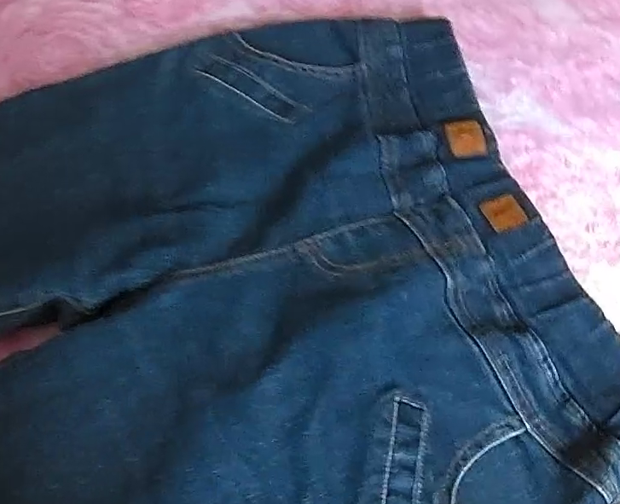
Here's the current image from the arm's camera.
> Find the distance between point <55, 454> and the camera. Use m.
0.319 metres
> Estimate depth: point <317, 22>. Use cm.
48.3 centimetres
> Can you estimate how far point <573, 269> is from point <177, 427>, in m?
0.271 metres
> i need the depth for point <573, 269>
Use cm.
40.0 centimetres
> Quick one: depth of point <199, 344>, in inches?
13.8 inches
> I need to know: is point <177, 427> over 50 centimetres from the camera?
no
